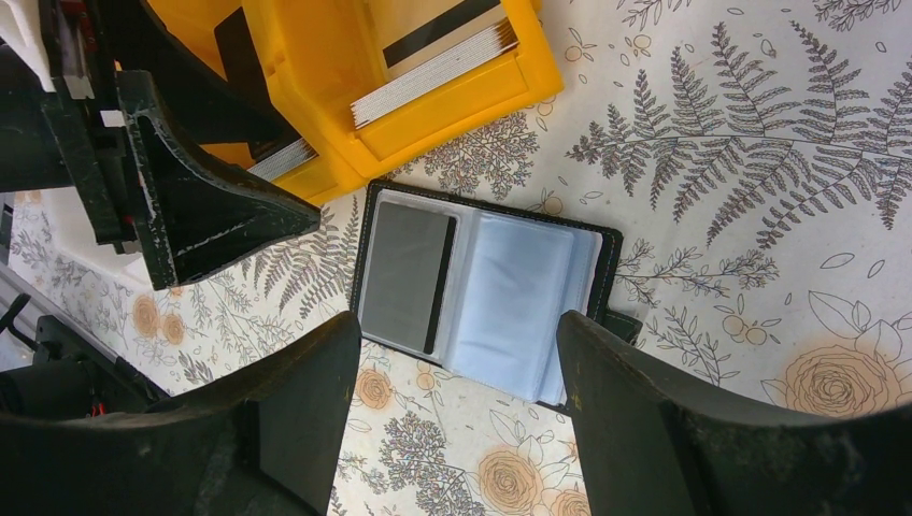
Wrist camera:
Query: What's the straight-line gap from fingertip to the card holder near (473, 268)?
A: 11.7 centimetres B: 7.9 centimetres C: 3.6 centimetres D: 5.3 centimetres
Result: A
